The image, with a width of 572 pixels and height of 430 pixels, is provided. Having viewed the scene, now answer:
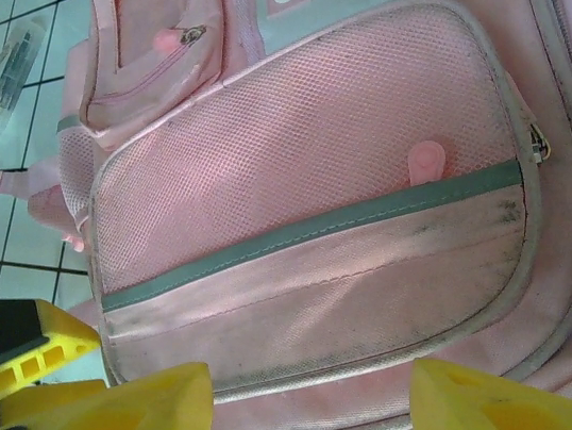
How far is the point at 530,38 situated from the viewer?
0.547 ft

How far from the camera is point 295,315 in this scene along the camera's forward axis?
0.168m

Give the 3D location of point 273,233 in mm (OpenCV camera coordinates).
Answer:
(-5, 8, 178)

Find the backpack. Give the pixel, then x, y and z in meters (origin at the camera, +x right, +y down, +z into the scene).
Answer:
(310, 180), at (0.011, -0.015, 0.182)

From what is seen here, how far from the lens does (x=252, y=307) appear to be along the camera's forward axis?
7.02 inches

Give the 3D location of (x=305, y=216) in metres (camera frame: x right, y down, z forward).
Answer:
(0.008, 0.001, 0.177)

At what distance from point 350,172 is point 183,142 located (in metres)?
0.094

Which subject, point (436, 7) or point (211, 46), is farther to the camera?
point (211, 46)

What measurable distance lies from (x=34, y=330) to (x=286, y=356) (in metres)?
0.138

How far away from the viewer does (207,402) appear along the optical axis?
0.296 ft

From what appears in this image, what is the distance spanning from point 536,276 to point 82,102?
0.299m

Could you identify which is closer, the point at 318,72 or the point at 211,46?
the point at 318,72

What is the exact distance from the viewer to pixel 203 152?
212 mm

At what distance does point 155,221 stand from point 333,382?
0.119m

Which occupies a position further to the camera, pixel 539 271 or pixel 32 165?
pixel 32 165

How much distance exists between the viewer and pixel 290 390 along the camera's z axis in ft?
0.543

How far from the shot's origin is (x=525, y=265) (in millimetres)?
138

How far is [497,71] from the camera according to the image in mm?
158
